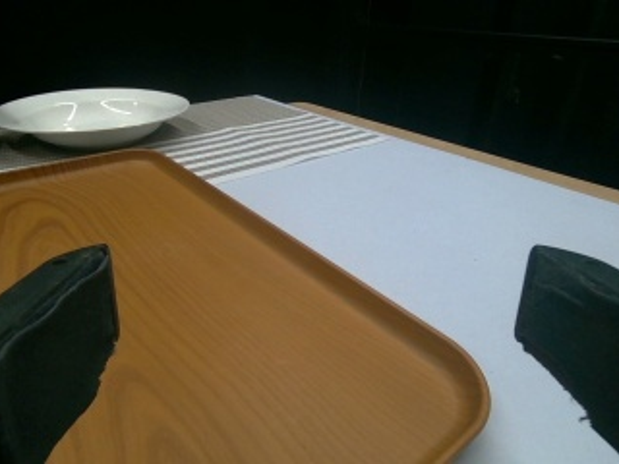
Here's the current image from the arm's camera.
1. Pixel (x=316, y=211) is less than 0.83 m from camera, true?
Yes
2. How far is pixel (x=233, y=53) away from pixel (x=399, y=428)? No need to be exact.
Close to 0.82 m.
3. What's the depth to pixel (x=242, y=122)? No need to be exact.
0.55 m.
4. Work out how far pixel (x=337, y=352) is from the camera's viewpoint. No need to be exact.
Roughly 0.20 m.
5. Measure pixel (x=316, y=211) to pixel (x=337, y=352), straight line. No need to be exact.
The distance is about 0.15 m.
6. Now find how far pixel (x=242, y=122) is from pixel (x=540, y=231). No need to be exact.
0.37 m
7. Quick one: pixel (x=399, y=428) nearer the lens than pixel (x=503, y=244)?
Yes
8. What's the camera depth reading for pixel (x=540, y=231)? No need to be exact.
Pixel (x=540, y=231) sits about 0.33 m away.
